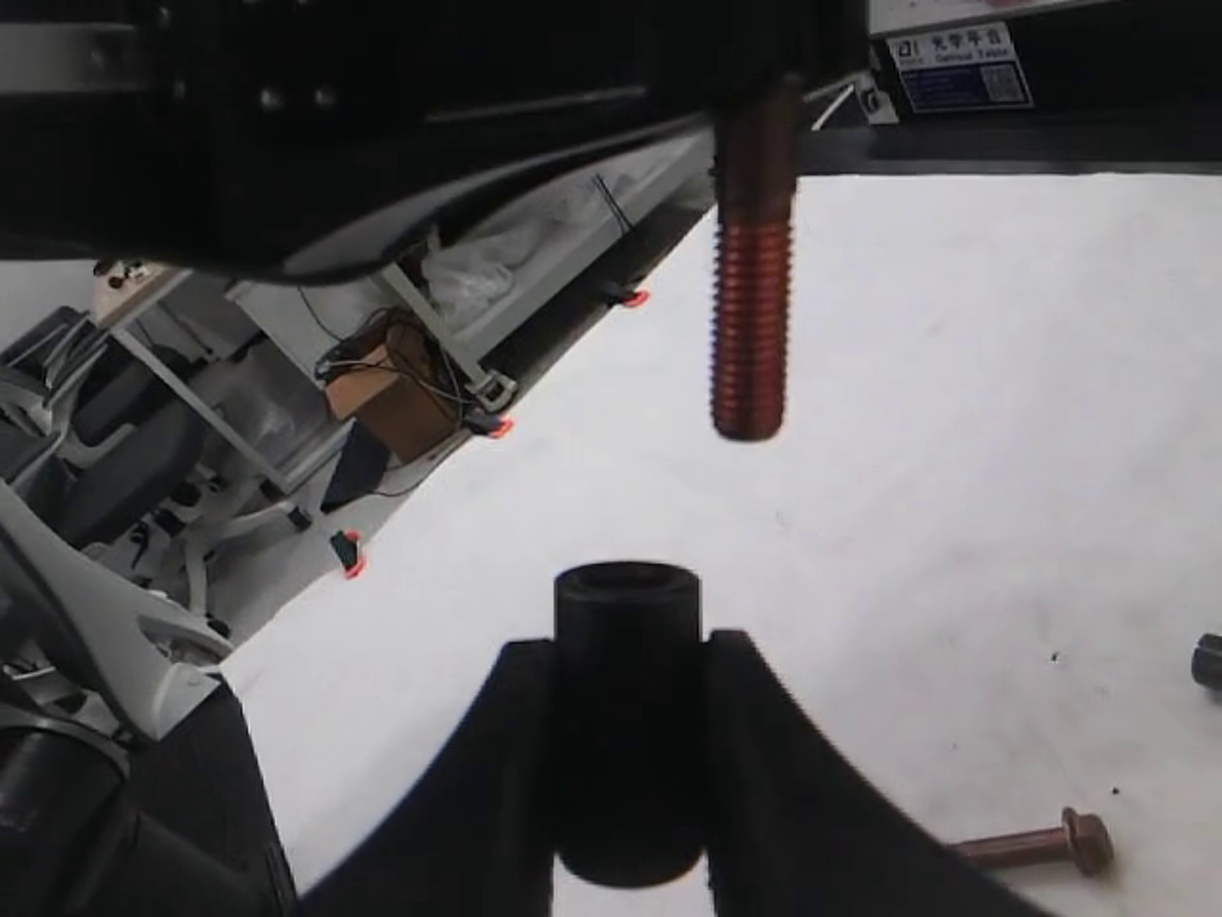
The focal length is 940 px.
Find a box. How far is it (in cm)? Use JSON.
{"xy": [379, 392], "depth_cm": 240.0}
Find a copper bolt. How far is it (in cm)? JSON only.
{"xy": [757, 132], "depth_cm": 10.8}
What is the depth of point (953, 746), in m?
0.36
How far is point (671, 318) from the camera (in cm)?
75.1
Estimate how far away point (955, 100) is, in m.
0.76
